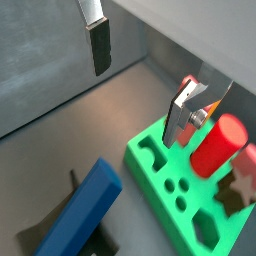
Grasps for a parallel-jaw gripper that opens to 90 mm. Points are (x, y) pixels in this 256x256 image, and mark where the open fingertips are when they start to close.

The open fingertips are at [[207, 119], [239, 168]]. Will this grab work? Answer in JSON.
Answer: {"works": true}

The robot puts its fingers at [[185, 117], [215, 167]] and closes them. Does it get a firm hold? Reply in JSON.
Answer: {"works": false, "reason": "misses"}

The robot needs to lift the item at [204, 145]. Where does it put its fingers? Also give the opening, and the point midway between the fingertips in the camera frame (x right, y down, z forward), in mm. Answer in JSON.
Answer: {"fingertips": [[206, 124], [237, 162]], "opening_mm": 71, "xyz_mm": [179, 20, 289]}

